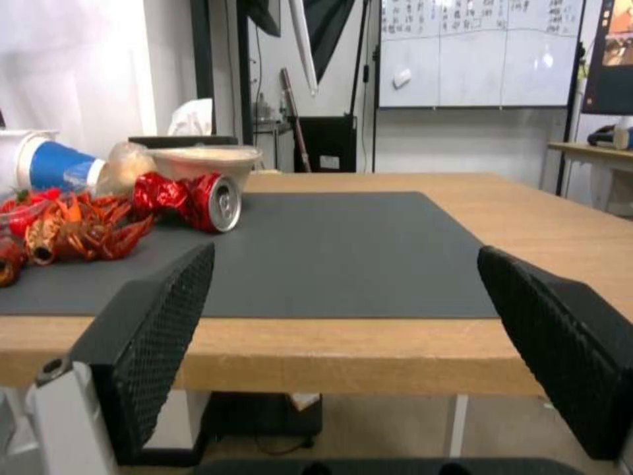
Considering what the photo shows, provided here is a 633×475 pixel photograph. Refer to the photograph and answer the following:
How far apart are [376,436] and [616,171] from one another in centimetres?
109.3

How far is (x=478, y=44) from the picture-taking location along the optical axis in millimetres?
2354

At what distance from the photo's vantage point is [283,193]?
0.604 meters

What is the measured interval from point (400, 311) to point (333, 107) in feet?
8.736

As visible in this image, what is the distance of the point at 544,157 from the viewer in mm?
2856

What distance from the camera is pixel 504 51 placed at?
2356 mm

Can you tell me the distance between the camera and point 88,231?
12.48 inches

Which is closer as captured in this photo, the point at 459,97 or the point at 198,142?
the point at 198,142

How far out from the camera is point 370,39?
254.6 cm

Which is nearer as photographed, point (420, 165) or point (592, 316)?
point (592, 316)

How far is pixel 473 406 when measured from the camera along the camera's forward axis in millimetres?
1261

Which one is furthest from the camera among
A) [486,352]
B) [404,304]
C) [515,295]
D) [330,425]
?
[330,425]

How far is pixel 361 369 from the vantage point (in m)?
0.187

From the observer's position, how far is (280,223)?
424 mm

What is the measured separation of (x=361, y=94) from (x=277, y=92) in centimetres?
70.9

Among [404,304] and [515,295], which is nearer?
[515,295]

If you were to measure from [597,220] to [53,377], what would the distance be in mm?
549

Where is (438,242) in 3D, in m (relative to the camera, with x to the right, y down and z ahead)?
(0.129, 0.003, 0.344)

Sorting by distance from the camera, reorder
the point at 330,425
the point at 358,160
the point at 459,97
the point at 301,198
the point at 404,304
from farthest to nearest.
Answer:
the point at 358,160 → the point at 459,97 → the point at 330,425 → the point at 301,198 → the point at 404,304

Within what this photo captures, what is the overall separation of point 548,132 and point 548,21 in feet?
2.581

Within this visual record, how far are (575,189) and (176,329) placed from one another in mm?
3303

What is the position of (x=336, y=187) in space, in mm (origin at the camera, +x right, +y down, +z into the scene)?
(37, -77, 652)

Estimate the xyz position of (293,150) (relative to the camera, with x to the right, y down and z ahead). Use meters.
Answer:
(-0.215, -0.582, 2.821)
